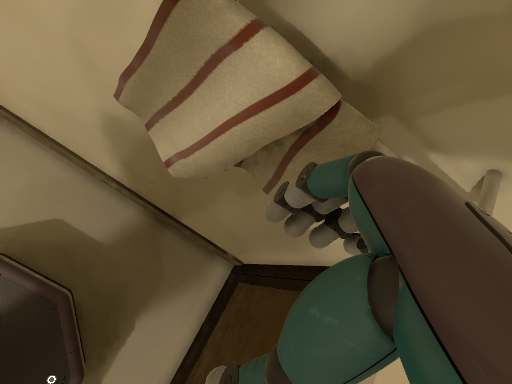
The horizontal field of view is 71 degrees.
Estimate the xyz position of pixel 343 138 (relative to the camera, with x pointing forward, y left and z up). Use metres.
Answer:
(0.282, -0.068, 0.042)

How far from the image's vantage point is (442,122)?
0.33 m

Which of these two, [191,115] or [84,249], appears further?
[84,249]

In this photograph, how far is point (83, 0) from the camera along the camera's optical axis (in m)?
0.44

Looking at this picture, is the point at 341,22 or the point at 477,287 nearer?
the point at 477,287

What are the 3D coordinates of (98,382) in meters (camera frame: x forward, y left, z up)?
(1.131, 0.492, -0.595)

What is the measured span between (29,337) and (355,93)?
93.3cm

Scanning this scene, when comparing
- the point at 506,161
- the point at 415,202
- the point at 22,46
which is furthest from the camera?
the point at 22,46

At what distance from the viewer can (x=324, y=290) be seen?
3.94 inches

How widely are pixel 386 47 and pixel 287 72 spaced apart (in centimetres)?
9.8

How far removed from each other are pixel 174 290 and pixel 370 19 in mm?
1166

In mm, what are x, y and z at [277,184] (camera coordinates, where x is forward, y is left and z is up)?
(416, -25, 9)

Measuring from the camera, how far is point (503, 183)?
1.175 ft

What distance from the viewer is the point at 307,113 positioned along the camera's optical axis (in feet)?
0.88

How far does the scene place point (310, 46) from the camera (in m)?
0.33

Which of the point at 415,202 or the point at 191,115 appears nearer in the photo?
the point at 415,202

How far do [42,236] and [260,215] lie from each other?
2.516 feet

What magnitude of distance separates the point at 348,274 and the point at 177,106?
29.5 cm

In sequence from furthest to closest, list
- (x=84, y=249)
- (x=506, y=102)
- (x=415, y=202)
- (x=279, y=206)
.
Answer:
(x=84, y=249) → (x=506, y=102) → (x=279, y=206) → (x=415, y=202)

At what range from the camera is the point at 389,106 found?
34.5 centimetres

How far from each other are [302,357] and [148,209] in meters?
1.21

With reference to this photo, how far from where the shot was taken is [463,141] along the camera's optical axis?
1.107 feet

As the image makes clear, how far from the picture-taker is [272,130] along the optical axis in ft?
0.94
